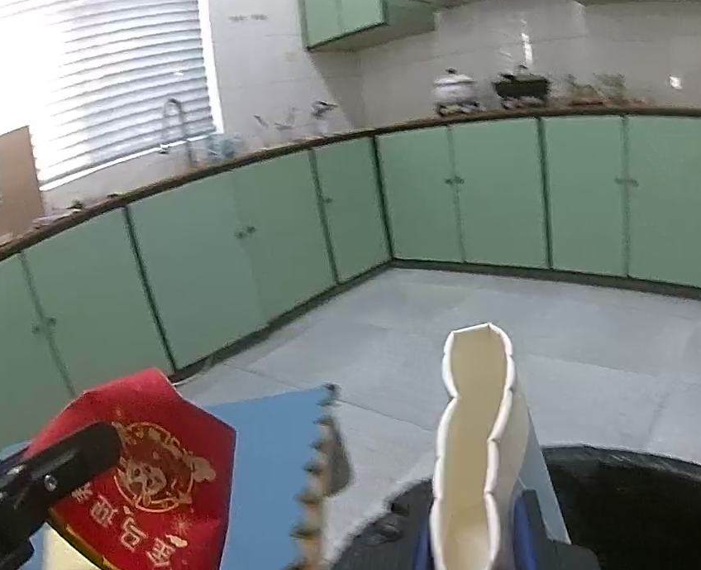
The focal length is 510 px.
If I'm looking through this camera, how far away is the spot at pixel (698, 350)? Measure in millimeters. 1295 mm
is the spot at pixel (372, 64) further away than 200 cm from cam yes
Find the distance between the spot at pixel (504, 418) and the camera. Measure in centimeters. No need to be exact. 12 cm
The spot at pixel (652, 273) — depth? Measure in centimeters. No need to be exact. 174 cm
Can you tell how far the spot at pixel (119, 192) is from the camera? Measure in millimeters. 2083 mm
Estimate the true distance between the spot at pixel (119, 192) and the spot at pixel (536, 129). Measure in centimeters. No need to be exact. 178 cm
